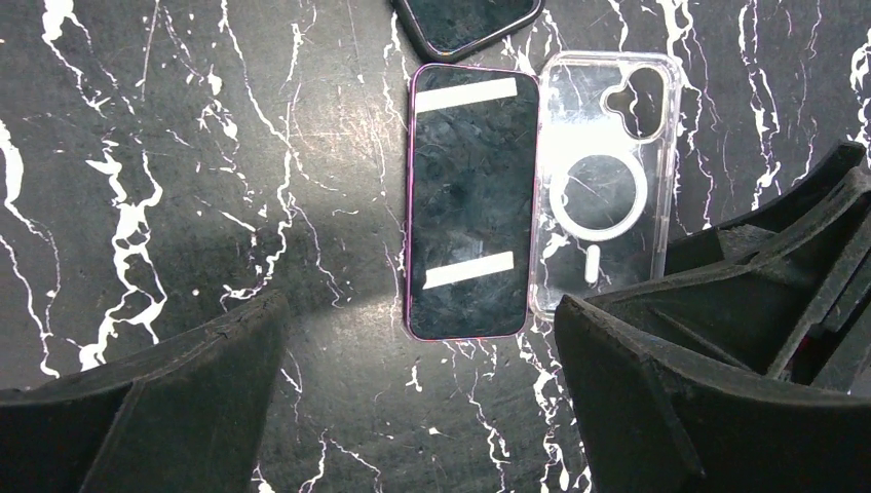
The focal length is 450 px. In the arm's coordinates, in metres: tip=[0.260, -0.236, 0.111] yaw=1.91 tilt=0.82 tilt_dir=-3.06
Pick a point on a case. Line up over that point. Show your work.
Case: at (606, 166)
Where the gripper would land: (377, 268)
Gap right in the image ~ 0.138 m
Gap up in the image ~ 0.057 m
Image right, in the arm's axes = (cos(yaw), sin(yaw)) = (cos(1.91), sin(1.91)) = (-0.333, 0.943)
Image up, in the arm's axes = (-sin(yaw), cos(yaw)) = (-0.943, -0.333)
Move = gap right * image right + gap up * image up = 0.138 * (-0.333, 0.943) + 0.057 * (-0.943, -0.333) = (-0.100, 0.111) m
Goal = tip + move = (0.260, -0.236) + (-0.100, 0.111) = (0.160, -0.125) m
Length of the move = sqrt((-0.100)**2 + 0.111**2) = 0.149 m
Lined up already (within 0.02 m)? 0.149 >= 0.02, so no
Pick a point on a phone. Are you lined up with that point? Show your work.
Phone: at (472, 105)
Where the gripper would land: (377, 268)
Gap right in the image ~ 0.050 m
Gap up in the image ~ 0.086 m
Image right, in the arm's axes = (cos(yaw), sin(yaw)) = (cos(1.91), sin(1.91)) = (-0.333, 0.943)
Image up, in the arm's axes = (-sin(yaw), cos(yaw)) = (-0.943, -0.333)
Move = gap right * image right + gap up * image up = 0.050 * (-0.333, 0.943) + 0.086 * (-0.943, -0.333) = (-0.098, 0.019) m
Goal = tip + move = (0.260, -0.236) + (-0.098, 0.019) = (0.162, -0.217) m
Length of the move = sqrt((-0.098)**2 + 0.019**2) = 0.100 m
Lined up (within 0.02 m)? 0.100 >= 0.02, so no
